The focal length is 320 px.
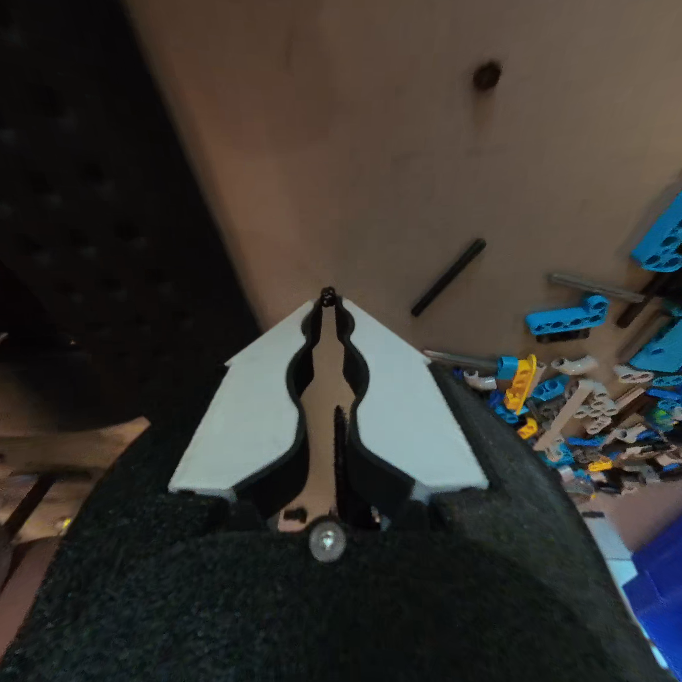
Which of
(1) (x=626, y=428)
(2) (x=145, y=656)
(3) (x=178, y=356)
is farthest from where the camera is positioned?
(1) (x=626, y=428)

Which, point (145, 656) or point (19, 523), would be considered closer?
point (145, 656)

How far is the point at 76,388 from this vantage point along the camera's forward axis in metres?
0.229

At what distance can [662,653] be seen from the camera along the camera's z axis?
31.3 cm

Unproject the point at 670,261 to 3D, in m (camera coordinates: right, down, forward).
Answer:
(0.137, -0.033, 0.138)

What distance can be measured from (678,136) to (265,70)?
143 millimetres

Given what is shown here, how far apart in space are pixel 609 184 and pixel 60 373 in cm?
32.2

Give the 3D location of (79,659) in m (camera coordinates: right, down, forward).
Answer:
(-0.033, 0.040, 0.040)

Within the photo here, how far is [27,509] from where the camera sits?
5.829 feet

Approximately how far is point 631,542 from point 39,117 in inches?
21.26

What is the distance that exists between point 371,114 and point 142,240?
0.334 feet

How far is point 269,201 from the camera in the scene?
0.446ft

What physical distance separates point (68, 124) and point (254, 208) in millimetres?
65

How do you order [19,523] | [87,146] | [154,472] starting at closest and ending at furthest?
[154,472] → [87,146] → [19,523]

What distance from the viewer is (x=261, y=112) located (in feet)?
0.377

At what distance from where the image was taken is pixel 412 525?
0.058 metres

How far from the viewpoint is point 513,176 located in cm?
12.5

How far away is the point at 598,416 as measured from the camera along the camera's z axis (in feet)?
0.677

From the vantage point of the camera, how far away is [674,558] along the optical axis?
0.917ft

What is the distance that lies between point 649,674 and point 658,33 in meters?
0.155

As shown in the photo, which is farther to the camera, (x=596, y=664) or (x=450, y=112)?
(x=450, y=112)

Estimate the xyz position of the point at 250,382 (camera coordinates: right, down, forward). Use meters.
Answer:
(-0.025, 0.011, 0.088)

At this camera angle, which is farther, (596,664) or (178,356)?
(178,356)
